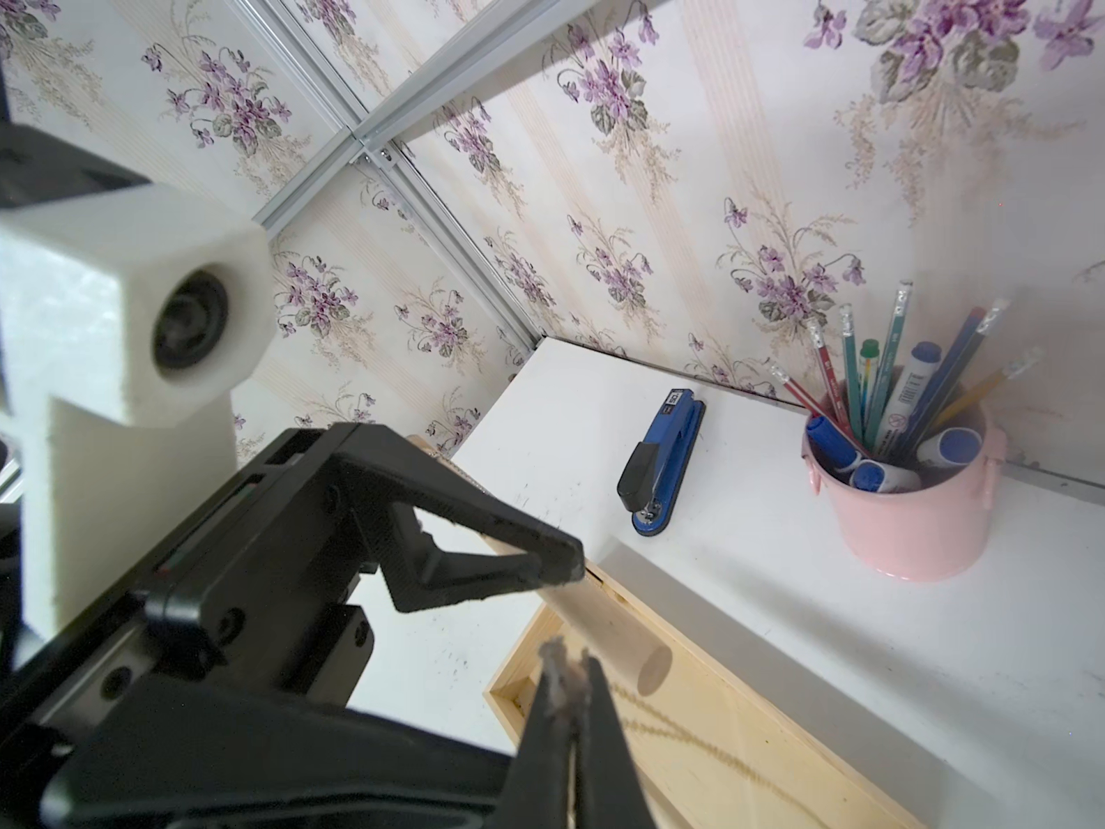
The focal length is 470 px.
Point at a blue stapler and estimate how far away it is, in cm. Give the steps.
Location: (654, 468)
Endpoints: (634, 528), (681, 388)
Apparent size = sqrt((681 - 634)^2 + (528 - 388)^2) = 148 px
Physical size ≈ 14.9 cm
Distance = focal length * physical size / apparent size = 470 * 14.9 / 148 = 47.3 cm
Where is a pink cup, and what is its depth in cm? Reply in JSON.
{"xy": [919, 533], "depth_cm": 28.7}
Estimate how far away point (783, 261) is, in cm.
37.6
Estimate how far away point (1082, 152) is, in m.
0.214
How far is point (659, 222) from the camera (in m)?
0.440
